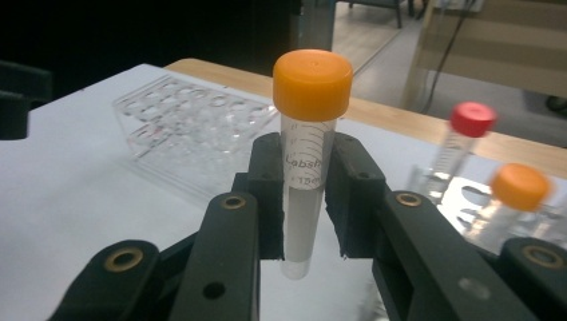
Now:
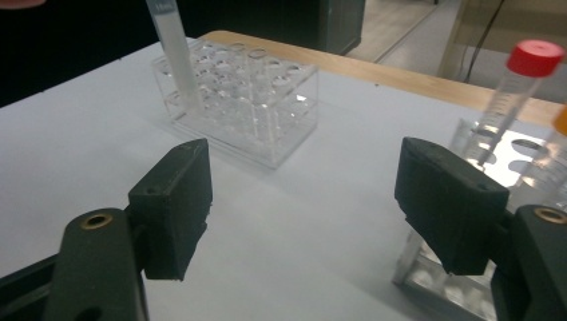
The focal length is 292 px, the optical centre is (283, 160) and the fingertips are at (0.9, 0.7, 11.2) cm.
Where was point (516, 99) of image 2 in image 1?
[459, 154]
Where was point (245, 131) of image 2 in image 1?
[209, 173]
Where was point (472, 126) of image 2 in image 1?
[424, 173]
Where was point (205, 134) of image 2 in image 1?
[169, 172]
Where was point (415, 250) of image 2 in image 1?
[373, 300]
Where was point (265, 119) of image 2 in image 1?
[228, 163]
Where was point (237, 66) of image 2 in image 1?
[201, 107]
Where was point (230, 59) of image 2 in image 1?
[194, 99]
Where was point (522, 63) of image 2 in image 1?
[462, 124]
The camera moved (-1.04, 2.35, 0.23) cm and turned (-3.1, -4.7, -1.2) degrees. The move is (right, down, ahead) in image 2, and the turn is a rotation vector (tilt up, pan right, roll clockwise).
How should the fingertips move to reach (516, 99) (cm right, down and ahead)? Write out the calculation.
Same point in image 1: (459, 154)
Lens distortion: small
With the camera's turn undone = (459, 154) rotated by (3.1, 4.7, 1.2) degrees = (494, 142)
Disparity in y = 142 - 99 = 43 px
Pixels from centre = 142 - 160 = -18 px
Depth = (focal length * move down - pixels from centre * move ahead) / disparity = (292 * 2.35 - (-18) * 0.23) / 43 = (686.2 - (-4.14)) / 43 = 690.34 / 43 = 16.1 cm
Right of the camera: about 13.1 cm
Down from the camera: about -3.4 cm
From the fingertips = (right, down, depth) - fingertips = (13.1, -3.4, 16.1) - (0.9, 0.7, 11.2) = (12.2, -4.1, 4.9) cm
Between the fingers? no
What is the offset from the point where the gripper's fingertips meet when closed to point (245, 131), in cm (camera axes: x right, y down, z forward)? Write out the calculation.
Same point in image 1: (209, 173)
Lens distortion: small
With the camera's turn undone = (209, 173) rotated by (3.1, 4.7, 1.2) degrees = (234, 156)
Disparity in y = 156 - 131 = 25 px
Pixels from centre = 156 - 160 = -4 px
Depth = (focal length * move down - pixels from centre * move ahead) / disparity = (292 * 2.35 - (-4) * 0.23) / 25 = (686.2 - (-0.92)) / 25 = 687.12 / 25 = 27.5 cm
Right of the camera = (x - centre x) * depth / focal length = (245 - 283) * 27.5 / 292 = -3.6 cm
Down from the camera = (y - centre y) * depth / focal length = (131 - 160) * 27.5 / 292 = -2.7 cm
From the fingertips = (right, down, depth) - fingertips = (-3.6, -2.7, 27.5) - (0.9, 0.7, 11.2) = (-4.5, -3.4, 16.3) cm
Between the fingers? no
